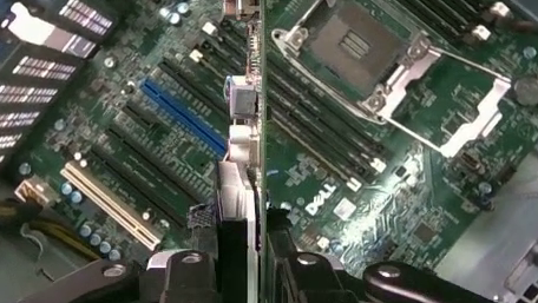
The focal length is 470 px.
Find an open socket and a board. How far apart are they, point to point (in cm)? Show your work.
Open socket: pixel (355, 40), depth ≈ 32.9 cm
Board: pixel (405, 190), depth ≈ 32.5 cm
Difference across the image ≈ 11.1 cm
Depth difference = 32.9 - 32.5 = 0.4 cm
Straight-line distance = √(difference across the image² + depth difference²) = √(11.1² + 0.4²) = 11.1 cm
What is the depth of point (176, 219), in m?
0.328
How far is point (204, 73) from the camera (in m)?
0.335
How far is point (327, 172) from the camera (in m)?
0.328
